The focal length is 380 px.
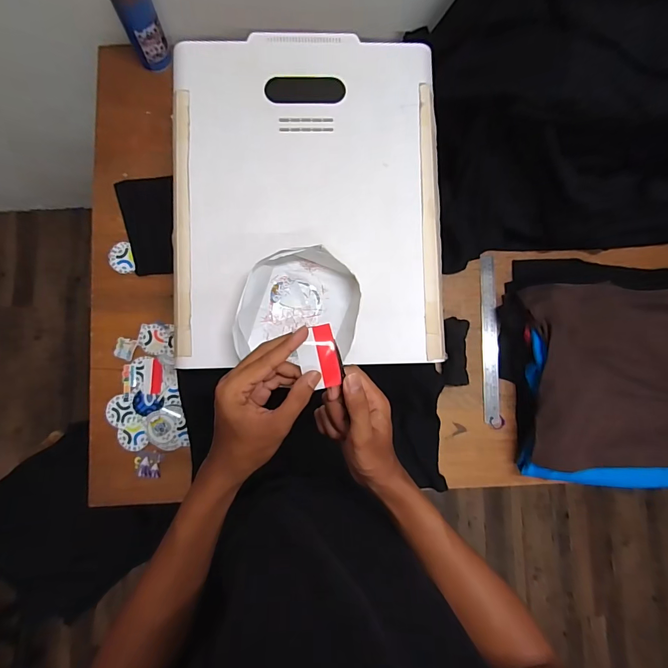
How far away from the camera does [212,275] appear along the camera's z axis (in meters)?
0.561

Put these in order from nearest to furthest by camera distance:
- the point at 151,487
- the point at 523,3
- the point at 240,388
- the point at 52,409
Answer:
the point at 240,388 → the point at 523,3 → the point at 151,487 → the point at 52,409

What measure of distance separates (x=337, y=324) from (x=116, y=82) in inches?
26.55

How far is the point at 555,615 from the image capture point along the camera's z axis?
146.4cm

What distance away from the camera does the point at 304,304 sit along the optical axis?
0.556 metres

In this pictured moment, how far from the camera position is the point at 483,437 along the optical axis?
2.376 feet

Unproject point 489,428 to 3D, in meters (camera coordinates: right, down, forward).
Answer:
(0.294, 0.179, 0.726)

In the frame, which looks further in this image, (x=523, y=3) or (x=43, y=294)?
(x=43, y=294)

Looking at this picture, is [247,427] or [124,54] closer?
[247,427]

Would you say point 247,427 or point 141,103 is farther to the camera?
point 141,103

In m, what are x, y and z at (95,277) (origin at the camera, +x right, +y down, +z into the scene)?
(-0.446, -0.105, 0.696)

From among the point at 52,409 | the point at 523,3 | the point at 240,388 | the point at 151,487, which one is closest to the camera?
the point at 240,388

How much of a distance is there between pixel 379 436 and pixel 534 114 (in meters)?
0.534

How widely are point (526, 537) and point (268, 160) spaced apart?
1626 mm

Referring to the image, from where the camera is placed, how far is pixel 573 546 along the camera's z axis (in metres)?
1.492

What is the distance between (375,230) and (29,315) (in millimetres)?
1526

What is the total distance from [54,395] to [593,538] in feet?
7.059

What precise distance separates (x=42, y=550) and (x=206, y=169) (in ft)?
4.197

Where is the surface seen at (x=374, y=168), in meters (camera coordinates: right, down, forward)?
(0.061, -0.251, 0.594)

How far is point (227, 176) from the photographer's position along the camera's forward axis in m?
0.579

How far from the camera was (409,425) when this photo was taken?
704mm

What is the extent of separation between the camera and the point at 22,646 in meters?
1.138

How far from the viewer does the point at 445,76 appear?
67.2cm
